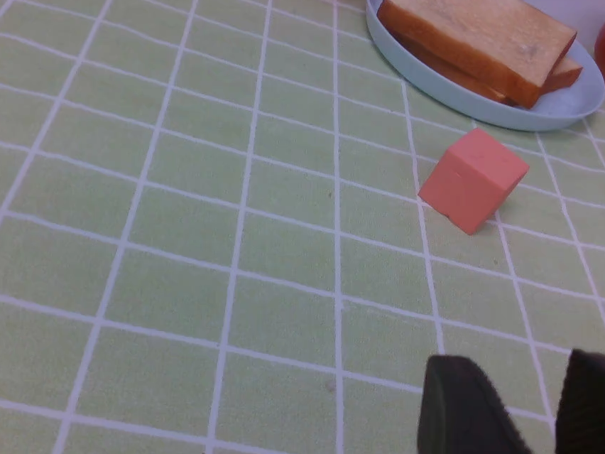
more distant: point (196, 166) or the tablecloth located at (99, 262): Point (196, 166)
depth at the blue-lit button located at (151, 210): Not in frame
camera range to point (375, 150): 39.0 cm
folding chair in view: NO
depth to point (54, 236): 26.0 cm
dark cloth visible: NO
